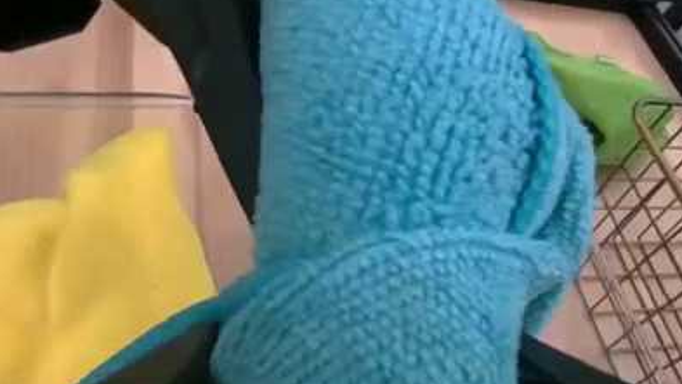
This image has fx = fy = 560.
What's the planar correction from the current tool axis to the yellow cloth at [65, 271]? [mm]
106 mm to the left, 32 mm down
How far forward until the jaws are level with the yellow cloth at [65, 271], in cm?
11 cm
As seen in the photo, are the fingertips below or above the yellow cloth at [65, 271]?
below
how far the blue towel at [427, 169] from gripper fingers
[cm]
5 cm
